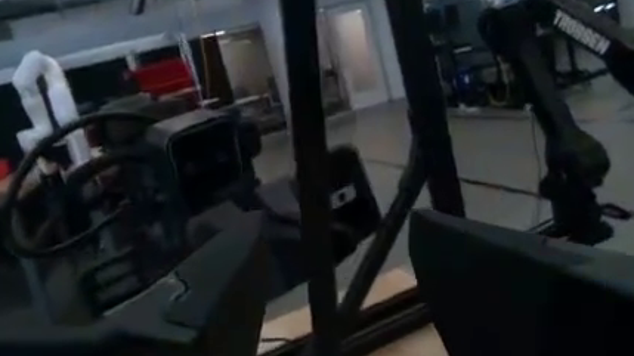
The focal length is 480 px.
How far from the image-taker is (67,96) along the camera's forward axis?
2.188 metres

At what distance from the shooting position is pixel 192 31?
4.480 meters

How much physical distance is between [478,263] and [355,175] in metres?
0.258

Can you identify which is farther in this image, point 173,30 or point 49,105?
point 173,30

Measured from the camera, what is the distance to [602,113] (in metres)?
4.515

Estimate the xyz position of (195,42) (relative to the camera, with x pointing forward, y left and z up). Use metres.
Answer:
(4.455, 1.157, 1.297)

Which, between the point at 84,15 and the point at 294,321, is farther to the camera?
the point at 84,15

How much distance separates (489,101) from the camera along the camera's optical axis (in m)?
5.189

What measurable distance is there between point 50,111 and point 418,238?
2362 millimetres

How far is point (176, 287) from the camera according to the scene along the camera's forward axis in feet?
0.224

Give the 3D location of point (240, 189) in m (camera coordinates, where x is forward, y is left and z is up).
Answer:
(0.290, 0.047, -0.007)

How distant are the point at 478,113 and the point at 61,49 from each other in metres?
4.302

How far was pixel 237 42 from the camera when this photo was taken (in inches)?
178.78

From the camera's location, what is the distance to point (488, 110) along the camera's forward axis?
17.554 feet

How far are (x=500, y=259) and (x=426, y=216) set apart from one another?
0.028 m

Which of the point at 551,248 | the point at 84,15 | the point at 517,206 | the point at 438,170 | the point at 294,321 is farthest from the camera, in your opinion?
the point at 84,15

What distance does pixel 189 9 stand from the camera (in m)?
4.473

